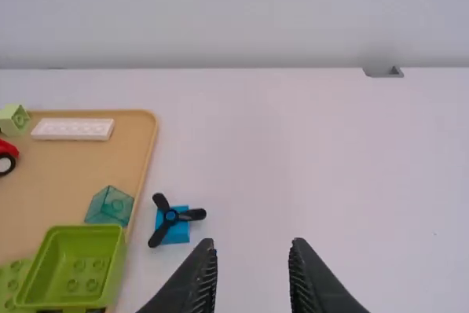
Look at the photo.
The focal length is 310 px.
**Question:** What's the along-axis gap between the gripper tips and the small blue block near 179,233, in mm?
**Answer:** Around 153 mm

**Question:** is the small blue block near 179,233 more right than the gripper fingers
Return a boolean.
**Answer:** False

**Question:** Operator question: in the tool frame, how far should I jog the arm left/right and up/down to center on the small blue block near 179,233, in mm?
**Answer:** 68 mm to the left / 132 mm down

